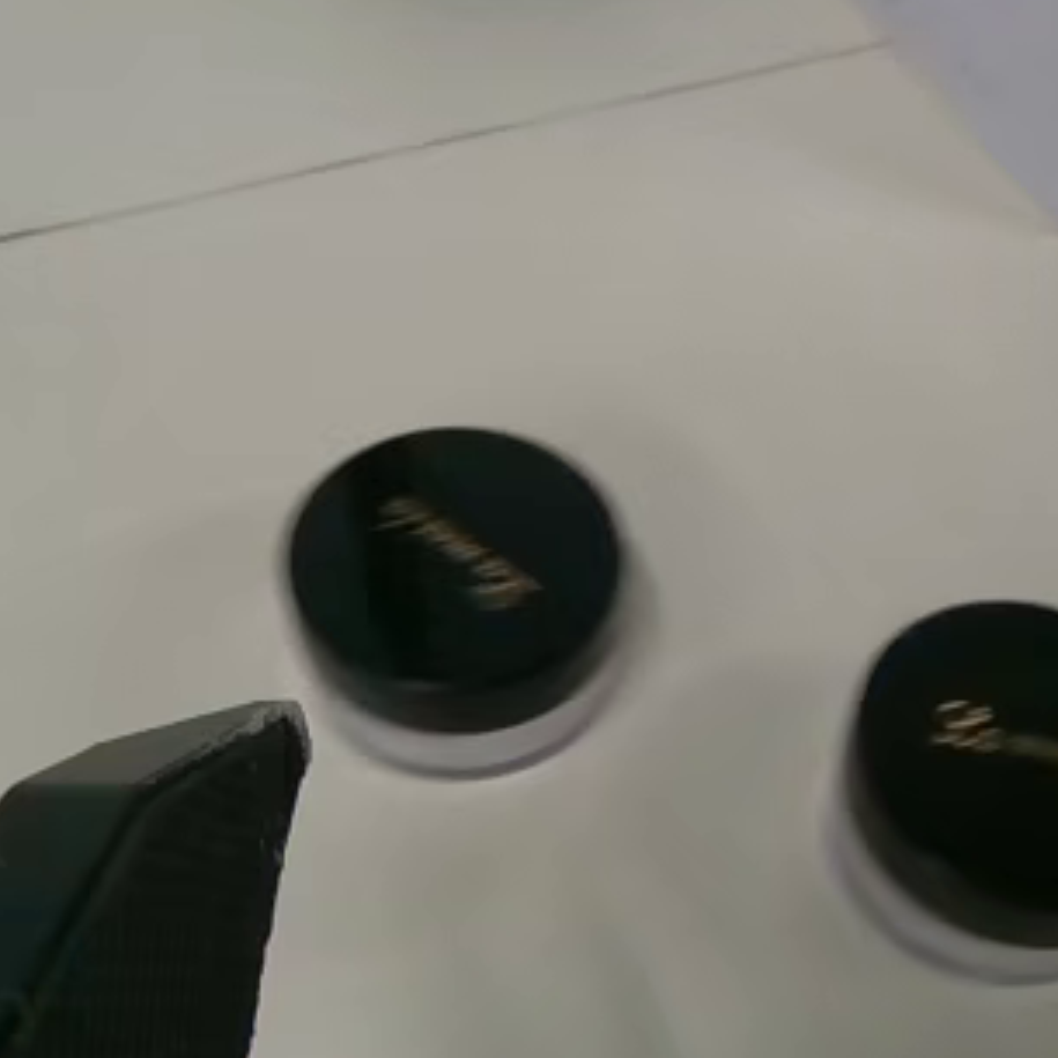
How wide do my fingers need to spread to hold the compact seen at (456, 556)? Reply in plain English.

4.9 cm wide.

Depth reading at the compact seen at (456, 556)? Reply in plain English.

It's about 21.2 cm away.

